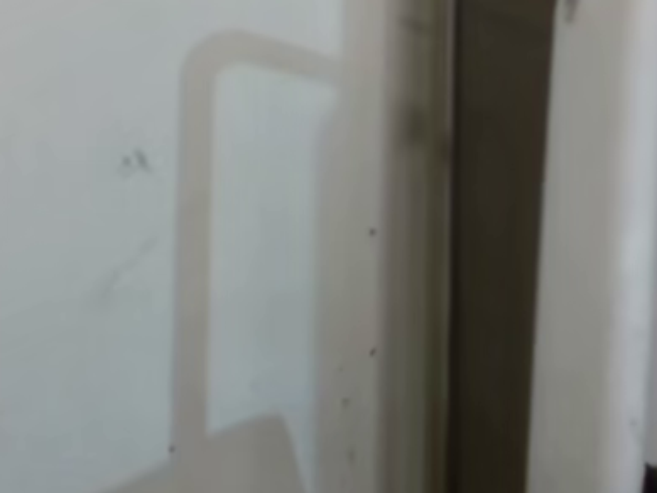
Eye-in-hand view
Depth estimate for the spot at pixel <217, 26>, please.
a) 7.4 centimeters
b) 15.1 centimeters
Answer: b) 15.1 centimeters
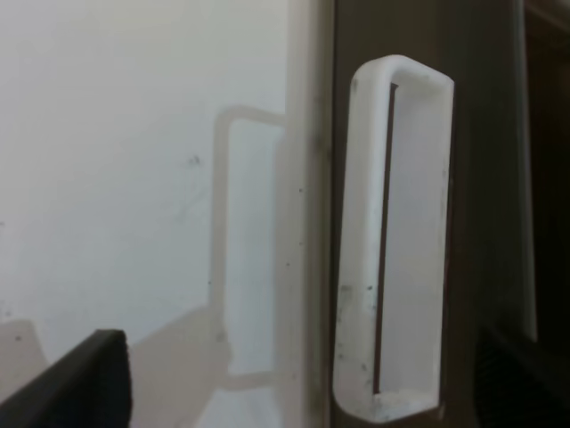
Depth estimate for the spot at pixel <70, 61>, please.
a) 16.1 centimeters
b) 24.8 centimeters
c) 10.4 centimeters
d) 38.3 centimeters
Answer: a) 16.1 centimeters
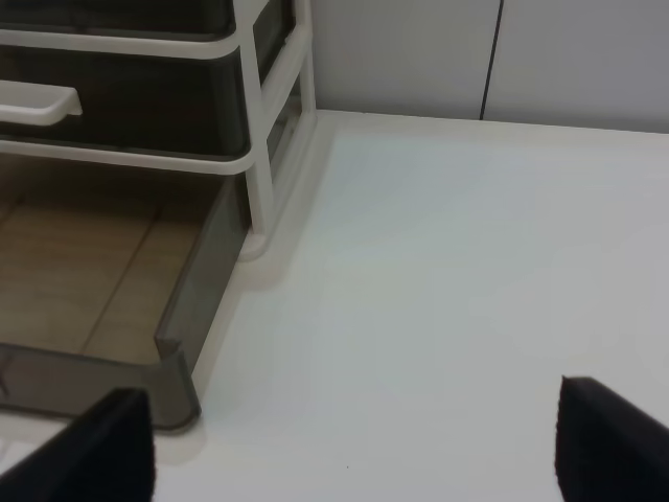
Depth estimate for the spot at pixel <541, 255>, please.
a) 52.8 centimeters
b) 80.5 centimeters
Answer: a) 52.8 centimeters
